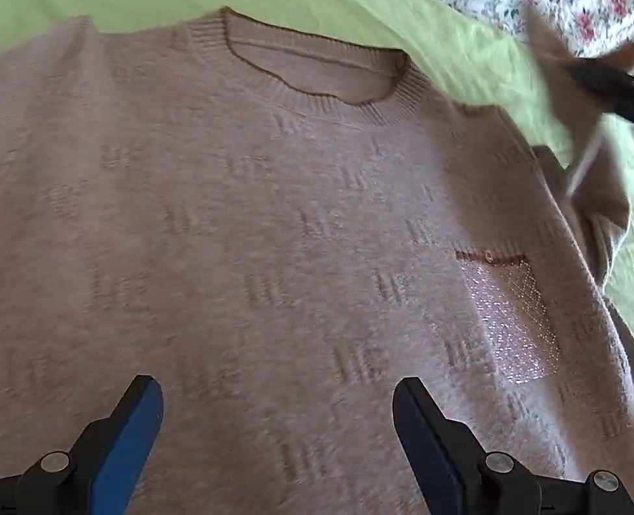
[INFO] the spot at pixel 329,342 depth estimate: 18 centimeters.
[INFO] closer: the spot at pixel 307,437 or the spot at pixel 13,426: The spot at pixel 13,426.
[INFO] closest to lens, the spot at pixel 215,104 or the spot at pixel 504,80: The spot at pixel 215,104.
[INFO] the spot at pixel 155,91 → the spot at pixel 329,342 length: 18 centimeters.
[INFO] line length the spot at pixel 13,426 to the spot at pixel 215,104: 20 centimeters.
